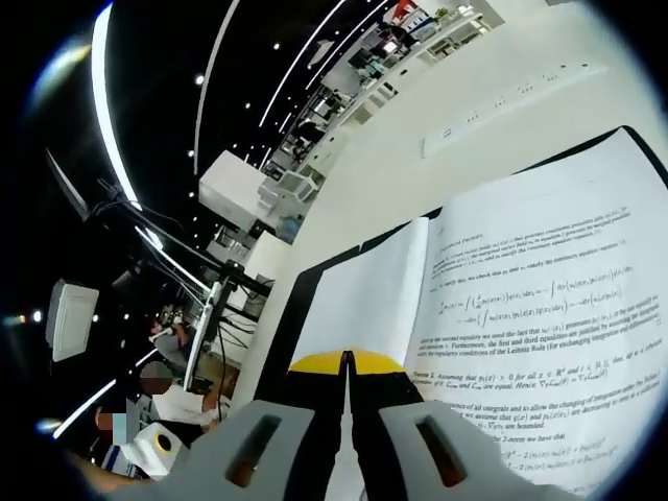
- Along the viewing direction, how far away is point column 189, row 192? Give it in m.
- Approx. 3.66 meters.
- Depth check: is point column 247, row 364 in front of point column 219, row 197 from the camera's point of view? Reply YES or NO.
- YES.
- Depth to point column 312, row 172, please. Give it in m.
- Approx. 2.98 meters.
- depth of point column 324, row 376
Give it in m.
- Approx. 0.08 meters.
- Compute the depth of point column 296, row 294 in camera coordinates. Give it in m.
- Approx. 0.35 meters.
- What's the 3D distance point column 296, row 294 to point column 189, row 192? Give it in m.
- Approx. 4.76 meters.
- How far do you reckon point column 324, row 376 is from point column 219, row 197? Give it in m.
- Approx. 4.58 meters.
